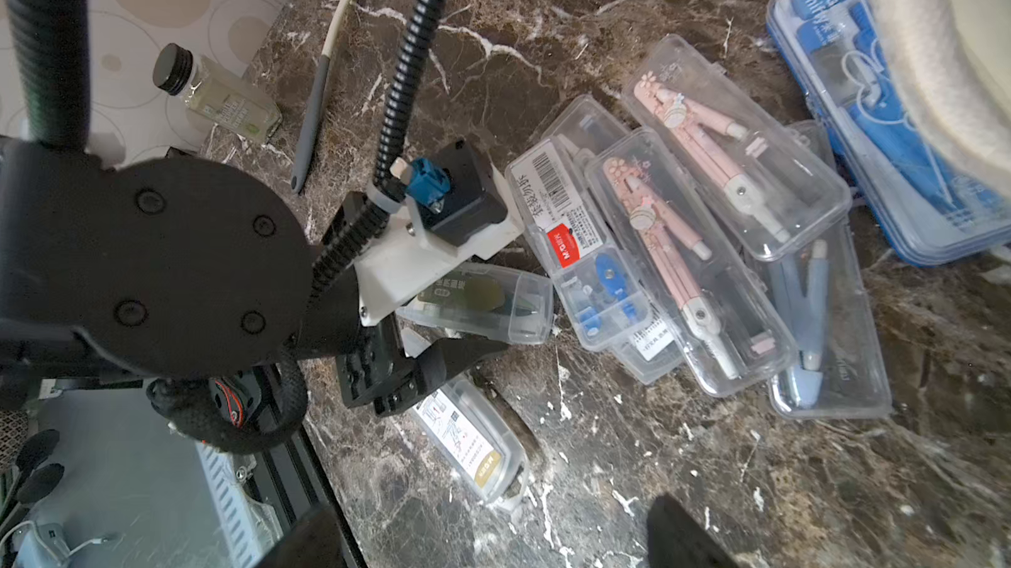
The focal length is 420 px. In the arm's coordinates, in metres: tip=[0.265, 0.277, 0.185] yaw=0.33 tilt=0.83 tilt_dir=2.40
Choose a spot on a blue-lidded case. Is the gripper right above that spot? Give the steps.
Blue-lidded case: at (939, 214)
Where the gripper would land: (631, 444)
Gap right in the image ~ 0.142 m
Gap up in the image ~ 0.100 m
Image right, in the arm's axes = (cos(yaw), sin(yaw)) = (cos(0.33), sin(0.33)) = (0.946, 0.324)
Image up, in the arm's axes = (-sin(yaw), cos(yaw)) = (-0.324, 0.946)
Move = gap right * image right + gap up * image up = 0.142 * (0.946, 0.324) + 0.100 * (-0.324, 0.946) = (0.102, 0.141) m
Target = tip + move = (0.265, 0.277) + (0.102, 0.141) = (0.367, 0.418) m
Distance to move = sqrt(0.102**2 + 0.141**2) = 0.174 m
Lined up (within 0.02 m)? 0.174 >= 0.02, so no
